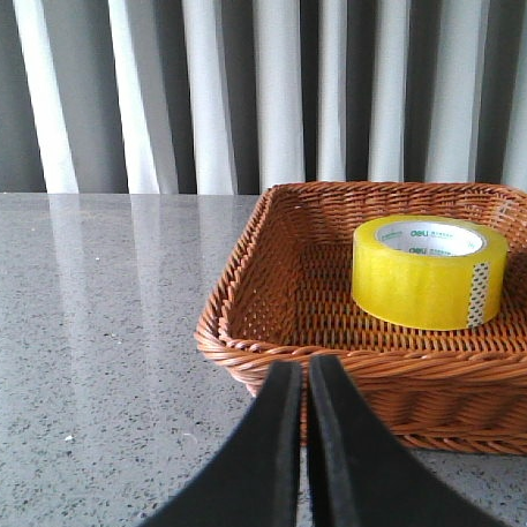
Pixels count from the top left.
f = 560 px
How wide is the tape, for grasping purposes? A rough figure will do.
~4 inches
Range to the tape? A rough figure will do.
~15 inches
